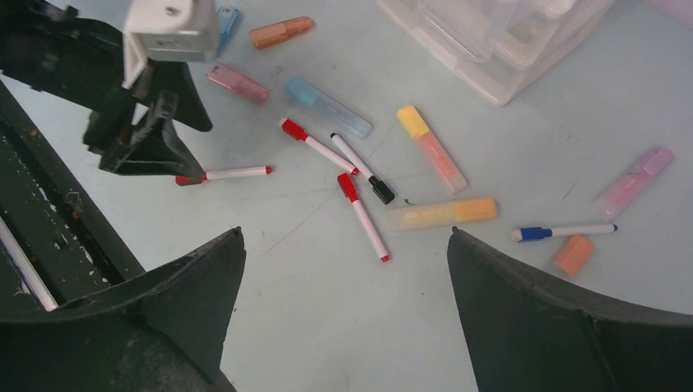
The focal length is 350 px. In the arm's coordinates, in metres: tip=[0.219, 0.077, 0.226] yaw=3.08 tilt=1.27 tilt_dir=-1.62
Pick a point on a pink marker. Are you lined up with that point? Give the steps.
Pink marker: at (641, 175)
Where the gripper would land, going straight down: (350, 293)
Gap right in the picture ≈ 0.317 m
Gap up in the picture ≈ 0.123 m
Picture right, in the arm's axes = (cos(yaw), sin(yaw)) = (cos(3.08), sin(3.08)) = (-0.998, 0.062)
Picture up, in the arm's axes = (-sin(yaw), cos(yaw)) = (-0.062, -0.998)
Move = gap right * picture right + gap up * picture up = 0.317 * (-0.998, 0.062) + 0.123 * (-0.062, -0.998) = (-0.324, -0.103) m
Goal = tip + move = (0.219, 0.077) + (-0.324, -0.103) = (-0.105, -0.026) m
Length of the move = sqrt((-0.324)^2 + (-0.103)^2) = 0.340 m
Lined up (within 0.02 m)? 0.340 >= 0.02, so no
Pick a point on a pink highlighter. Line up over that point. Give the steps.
Pink highlighter: at (222, 73)
Where the gripper would land, going straight down: (350, 293)
Gap right in the picture ≈ -0.158 m
Gap up in the picture ≈ 0.261 m
Picture right, in the arm's axes = (cos(yaw), sin(yaw)) = (cos(3.08), sin(3.08)) = (-0.998, 0.062)
Picture up, in the arm's axes = (-sin(yaw), cos(yaw)) = (-0.062, -0.998)
Move = gap right * picture right + gap up * picture up = -0.158 * (-0.998, 0.062) + 0.261 * (-0.062, -0.998) = (0.142, -0.270) m
Goal = tip + move = (0.219, 0.077) + (0.142, -0.270) = (0.361, -0.193) m
Length of the move = sqrt(0.142^2 + (-0.270)^2) = 0.305 m
Lined up before the move (within 0.02 m)? 0.305 >= 0.02, so no
